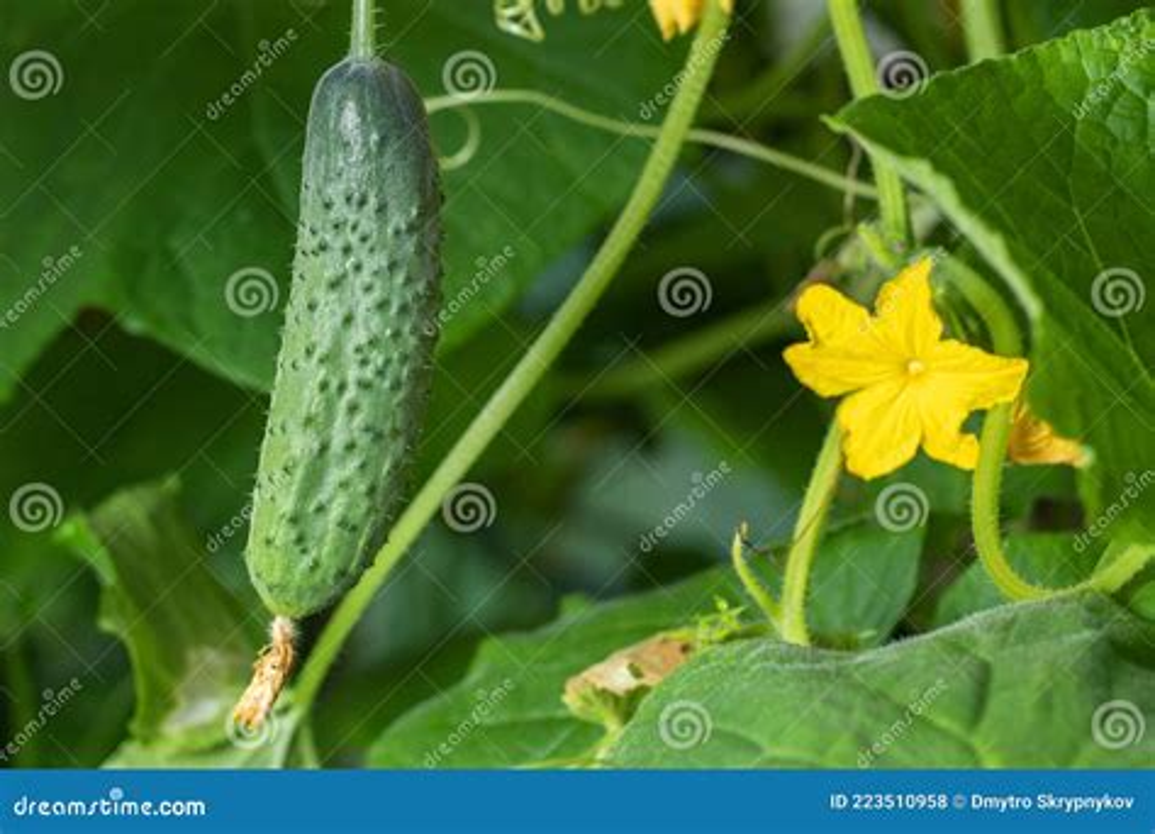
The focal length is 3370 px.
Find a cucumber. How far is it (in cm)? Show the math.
Location: (349, 337)
Edge pixels: (310, 610), (364, 6)
Span in pixels = sqrt((364 - 310)^2 + (610 - 6)^2) = 606 px
Actual span: about 11.6 cm
Distance from the camera = focal length * actual span / span in pixels = 3370 * 11.6 / 606 = 64.5 cm
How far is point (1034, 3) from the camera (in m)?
0.726
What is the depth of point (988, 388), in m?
0.635
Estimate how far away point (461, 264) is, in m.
0.720
